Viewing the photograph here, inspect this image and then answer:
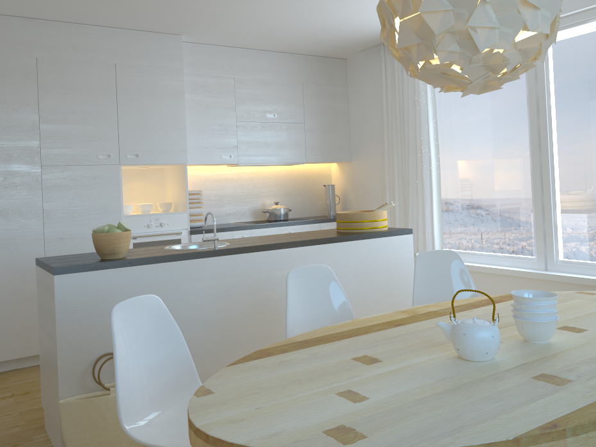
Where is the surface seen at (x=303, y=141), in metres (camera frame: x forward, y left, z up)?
(5.94, -0.06, 0.87)

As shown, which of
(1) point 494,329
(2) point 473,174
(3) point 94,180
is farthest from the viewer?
(2) point 473,174

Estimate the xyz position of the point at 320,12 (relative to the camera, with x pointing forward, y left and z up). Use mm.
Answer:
(4492, -184, 1716)

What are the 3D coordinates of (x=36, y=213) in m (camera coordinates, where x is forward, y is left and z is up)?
(4.41, 2.02, 0.08)

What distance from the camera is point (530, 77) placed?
437cm

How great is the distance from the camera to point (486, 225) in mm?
4910

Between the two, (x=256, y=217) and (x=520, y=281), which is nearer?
(x=520, y=281)

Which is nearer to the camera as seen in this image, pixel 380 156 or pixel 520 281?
pixel 520 281

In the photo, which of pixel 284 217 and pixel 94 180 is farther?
pixel 284 217

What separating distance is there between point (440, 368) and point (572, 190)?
306cm

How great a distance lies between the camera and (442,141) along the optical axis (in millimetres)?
5251

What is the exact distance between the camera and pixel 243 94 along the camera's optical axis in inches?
219

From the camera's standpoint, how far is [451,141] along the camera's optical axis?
516 cm

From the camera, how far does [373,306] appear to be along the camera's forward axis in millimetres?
3912

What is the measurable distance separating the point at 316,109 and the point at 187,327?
3.44 meters

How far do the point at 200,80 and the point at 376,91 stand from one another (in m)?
1.83

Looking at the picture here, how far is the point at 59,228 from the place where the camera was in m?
4.51

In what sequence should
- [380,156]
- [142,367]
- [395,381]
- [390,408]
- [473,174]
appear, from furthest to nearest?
[380,156], [473,174], [142,367], [395,381], [390,408]

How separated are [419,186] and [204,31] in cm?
242

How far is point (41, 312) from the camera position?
3.20 m

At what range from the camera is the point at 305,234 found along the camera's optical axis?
4.05 m

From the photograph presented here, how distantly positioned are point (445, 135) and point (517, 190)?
0.92 m

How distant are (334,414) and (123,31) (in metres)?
4.20
